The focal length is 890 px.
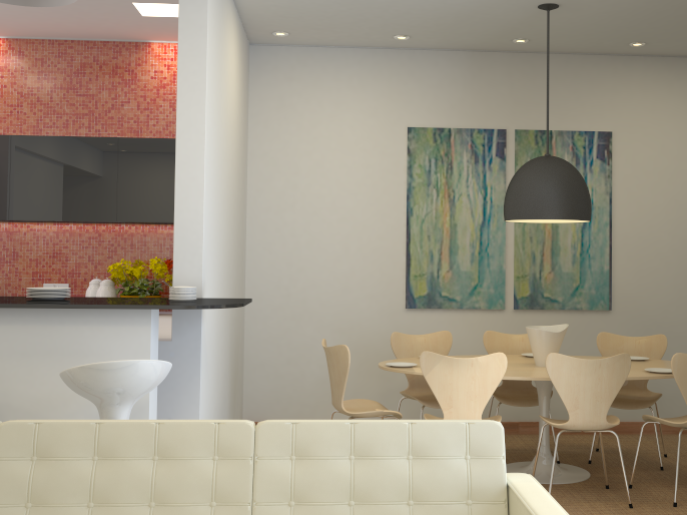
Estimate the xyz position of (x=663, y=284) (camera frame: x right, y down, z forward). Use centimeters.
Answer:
(270, 23, 737)

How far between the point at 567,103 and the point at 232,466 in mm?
5460

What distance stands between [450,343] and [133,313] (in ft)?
10.1

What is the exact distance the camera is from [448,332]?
21.9ft

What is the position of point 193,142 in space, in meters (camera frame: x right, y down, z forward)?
(-0.81, -0.62, 4.82)

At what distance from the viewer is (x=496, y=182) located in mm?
7325

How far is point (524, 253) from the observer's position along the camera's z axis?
24.0 feet

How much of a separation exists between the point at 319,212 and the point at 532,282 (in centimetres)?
186

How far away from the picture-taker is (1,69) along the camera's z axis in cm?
728

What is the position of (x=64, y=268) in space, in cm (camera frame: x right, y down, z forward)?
(-224, 8, 728)

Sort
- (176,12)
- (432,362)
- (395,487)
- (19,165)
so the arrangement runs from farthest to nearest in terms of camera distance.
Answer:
(19,165) → (176,12) → (432,362) → (395,487)

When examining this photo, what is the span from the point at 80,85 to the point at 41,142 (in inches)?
25.6

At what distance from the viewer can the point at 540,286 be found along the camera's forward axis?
24.1ft

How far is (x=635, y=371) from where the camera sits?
5717mm

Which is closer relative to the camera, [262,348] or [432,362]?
[432,362]

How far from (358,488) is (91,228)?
508 centimetres

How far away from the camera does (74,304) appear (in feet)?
13.5

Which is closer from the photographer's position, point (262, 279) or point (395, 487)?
point (395, 487)

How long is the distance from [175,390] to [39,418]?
809 mm

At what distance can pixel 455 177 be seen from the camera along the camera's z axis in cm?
732

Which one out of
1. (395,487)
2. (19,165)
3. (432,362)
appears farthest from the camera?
(19,165)

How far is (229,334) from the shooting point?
621cm

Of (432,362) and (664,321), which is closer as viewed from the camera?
(432,362)
